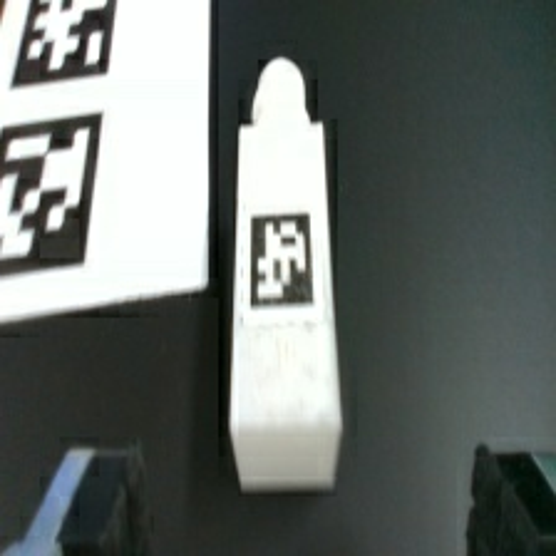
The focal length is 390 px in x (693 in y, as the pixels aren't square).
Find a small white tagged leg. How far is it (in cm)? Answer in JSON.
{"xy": [284, 403], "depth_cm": 10.9}
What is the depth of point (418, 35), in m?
0.20
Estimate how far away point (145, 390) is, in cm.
14.4
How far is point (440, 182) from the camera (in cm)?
17.2
